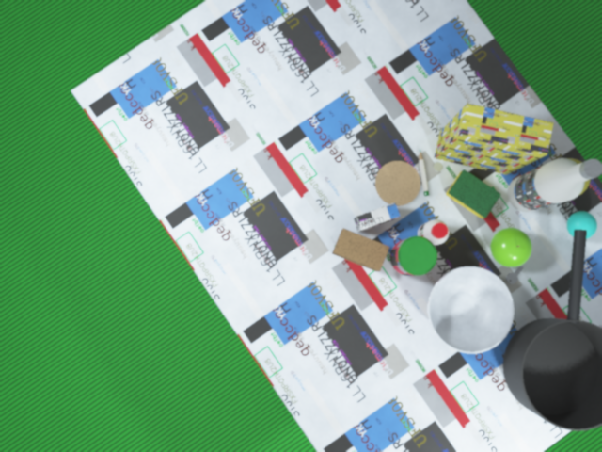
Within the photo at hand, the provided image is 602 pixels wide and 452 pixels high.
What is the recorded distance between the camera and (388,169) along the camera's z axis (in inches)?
51.65

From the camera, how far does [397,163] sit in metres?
1.313

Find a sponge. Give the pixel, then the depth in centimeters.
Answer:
(473,194), 128.5 centimeters

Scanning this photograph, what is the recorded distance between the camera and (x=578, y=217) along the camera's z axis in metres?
1.261

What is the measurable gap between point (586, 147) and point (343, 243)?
1.092m

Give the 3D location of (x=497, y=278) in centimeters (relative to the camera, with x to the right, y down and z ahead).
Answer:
(37.9, 10.1, 123.4)

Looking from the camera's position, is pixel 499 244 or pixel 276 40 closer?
pixel 499 244

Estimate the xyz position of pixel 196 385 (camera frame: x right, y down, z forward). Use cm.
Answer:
(-30.9, 47.0, 188.4)

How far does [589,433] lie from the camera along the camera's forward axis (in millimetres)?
1877

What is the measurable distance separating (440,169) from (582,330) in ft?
1.407

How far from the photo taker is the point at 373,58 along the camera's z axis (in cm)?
133.6

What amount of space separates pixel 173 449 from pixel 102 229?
684 mm

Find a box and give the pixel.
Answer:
[376, 217]

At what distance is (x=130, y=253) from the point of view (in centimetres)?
191.6

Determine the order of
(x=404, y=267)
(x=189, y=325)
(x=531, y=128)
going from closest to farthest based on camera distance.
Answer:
(x=531, y=128) → (x=404, y=267) → (x=189, y=325)

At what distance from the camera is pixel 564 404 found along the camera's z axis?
1274mm

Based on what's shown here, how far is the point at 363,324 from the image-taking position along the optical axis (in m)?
1.289

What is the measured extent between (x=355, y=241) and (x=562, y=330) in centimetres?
46.1

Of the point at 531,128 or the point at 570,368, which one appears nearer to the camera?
the point at 531,128
